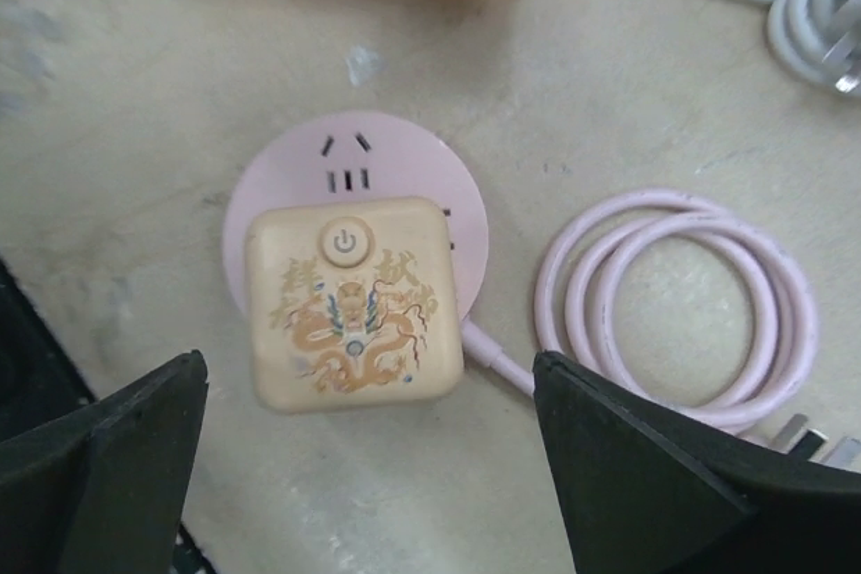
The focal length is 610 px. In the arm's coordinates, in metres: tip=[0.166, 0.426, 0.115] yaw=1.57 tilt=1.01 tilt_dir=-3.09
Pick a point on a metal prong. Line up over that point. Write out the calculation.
Metal prong: at (847, 448)
Going straight down, the gripper lands at: (374, 376)
Offset right in the picture ~ 0.159 m
Offset up in the picture ~ -0.024 m
Picture right, in the arm's axes = (cos(yaw), sin(yaw)) = (cos(1.57), sin(1.57)) = (0.001, 1.000)
Picture up, in the arm's axes = (-sin(yaw), cos(yaw)) = (-1.000, 0.001)
Move = offset right * picture right + offset up * picture up = 0.159 * (0.001, 1.000) + (-0.024) * (-1.000, 0.001) = (0.024, 0.159) m
Target = tip + move = (0.166, 0.426) + (0.024, 0.159) = (0.190, 0.585) m
Distance to move = sqrt(0.024**2 + 0.159**2) = 0.161 m
Already lined up (within 0.02 m)? 0.161 >= 0.02, so no
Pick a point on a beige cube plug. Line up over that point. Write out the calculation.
Beige cube plug: at (348, 263)
Going straight down, the gripper lands at: (374, 376)
Offset right in the picture ~ -0.006 m
Offset up in the picture ~ 0.030 m
Picture right, in the arm's axes = (cos(yaw), sin(yaw)) = (cos(1.57), sin(1.57)) = (0.001, 1.000)
Picture up, in the arm's axes = (-sin(yaw), cos(yaw)) = (-1.000, 0.001)
Move = offset right * picture right + offset up * picture up = -0.006 * (0.001, 1.000) + 0.030 * (-1.000, 0.001) = (-0.030, -0.006) m
Target = tip + move = (0.166, 0.426) + (-0.030, -0.006) = (0.136, 0.420) m
Distance to move = sqrt((-0.030)**2 + (-0.006)**2) = 0.031 m
Already lined up (within 0.02 m)? 0.031 >= 0.02, so no
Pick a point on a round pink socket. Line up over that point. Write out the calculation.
Round pink socket: at (356, 156)
Going straight down, the gripper lands at: (374, 376)
Offset right in the picture ~ -0.011 m
Offset up in the picture ~ 0.083 m
Picture right, in the arm's axes = (cos(yaw), sin(yaw)) = (cos(1.57), sin(1.57)) = (0.001, 1.000)
Picture up, in the arm's axes = (-sin(yaw), cos(yaw)) = (-1.000, 0.001)
Move = offset right * picture right + offset up * picture up = -0.011 * (0.001, 1.000) + 0.083 * (-1.000, 0.001) = (-0.083, -0.011) m
Target = tip + move = (0.166, 0.426) + (-0.083, -0.011) = (0.083, 0.415) m
Distance to move = sqrt((-0.083)**2 + (-0.011)**2) = 0.084 m
Already lined up (within 0.02 m)? 0.084 >= 0.02, so no
